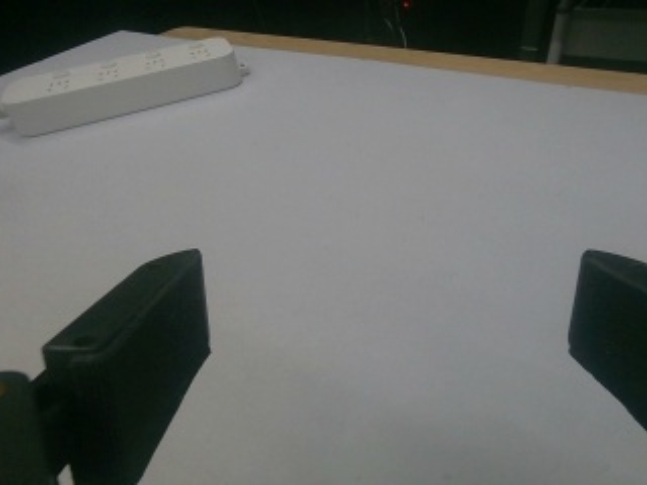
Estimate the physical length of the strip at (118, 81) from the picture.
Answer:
approx. 0.197 m
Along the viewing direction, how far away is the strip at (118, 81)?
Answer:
approx. 0.379 m
